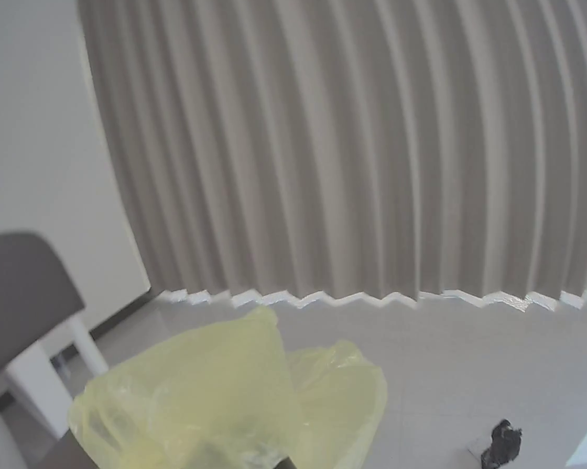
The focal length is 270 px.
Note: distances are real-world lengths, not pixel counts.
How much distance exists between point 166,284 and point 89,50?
1.804 m

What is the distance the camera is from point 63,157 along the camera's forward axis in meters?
1.246

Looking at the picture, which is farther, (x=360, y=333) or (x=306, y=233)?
(x=306, y=233)

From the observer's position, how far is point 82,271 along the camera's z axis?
52.39 inches

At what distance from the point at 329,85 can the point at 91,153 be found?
1.456 meters

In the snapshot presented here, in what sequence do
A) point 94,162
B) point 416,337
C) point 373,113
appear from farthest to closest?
1. point 94,162
2. point 373,113
3. point 416,337

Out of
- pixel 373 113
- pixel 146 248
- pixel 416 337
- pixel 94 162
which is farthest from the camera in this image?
pixel 146 248

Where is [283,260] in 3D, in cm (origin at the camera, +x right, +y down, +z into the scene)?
(-5.6, 15.7, 162.5)

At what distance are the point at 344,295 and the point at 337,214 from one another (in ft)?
1.471

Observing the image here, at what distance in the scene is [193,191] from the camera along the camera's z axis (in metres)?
1.679

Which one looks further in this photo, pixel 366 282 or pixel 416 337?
pixel 366 282

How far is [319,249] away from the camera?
4.937ft

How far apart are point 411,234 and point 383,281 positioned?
324 mm

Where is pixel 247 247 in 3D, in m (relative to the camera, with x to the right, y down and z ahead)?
(-0.276, 0.079, 1.640)

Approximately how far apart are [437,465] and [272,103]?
161.3 cm

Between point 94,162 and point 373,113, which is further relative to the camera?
point 94,162

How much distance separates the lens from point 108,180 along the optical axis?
1539 mm

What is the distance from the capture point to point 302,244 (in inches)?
61.87

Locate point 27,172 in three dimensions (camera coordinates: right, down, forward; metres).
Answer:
(-1.422, -0.421, 1.045)

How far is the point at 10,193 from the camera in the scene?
95.3 cm

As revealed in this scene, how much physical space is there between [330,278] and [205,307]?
76.6 cm

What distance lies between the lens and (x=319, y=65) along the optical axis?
4.126 ft

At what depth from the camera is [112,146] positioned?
5.144 ft
